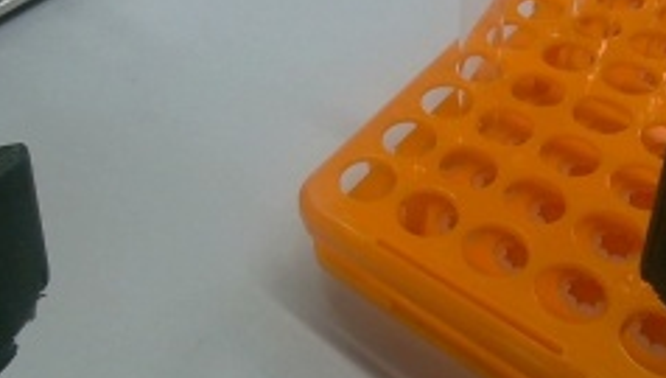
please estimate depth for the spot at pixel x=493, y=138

Approx. 20.8 centimeters

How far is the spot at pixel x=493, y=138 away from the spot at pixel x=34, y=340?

Approx. 18.0 centimeters

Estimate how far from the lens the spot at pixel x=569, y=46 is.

Approx. 23.0 centimeters

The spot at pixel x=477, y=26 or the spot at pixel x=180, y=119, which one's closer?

The spot at pixel x=477, y=26

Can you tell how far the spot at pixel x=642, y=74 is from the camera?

Approx. 21.8 centimeters

